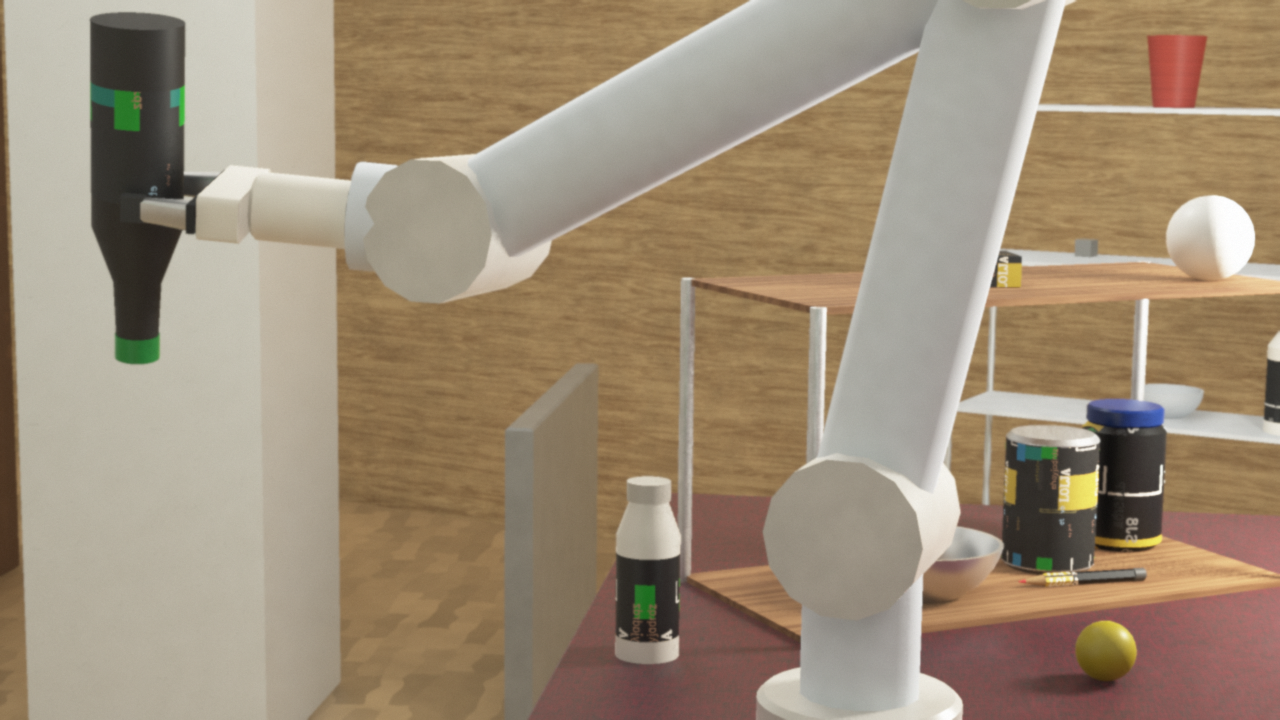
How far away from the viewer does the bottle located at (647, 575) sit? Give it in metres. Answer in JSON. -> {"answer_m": 1.33}
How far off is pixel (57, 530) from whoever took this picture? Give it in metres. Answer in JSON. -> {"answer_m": 3.00}
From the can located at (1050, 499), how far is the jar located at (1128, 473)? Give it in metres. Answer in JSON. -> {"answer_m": 0.11}
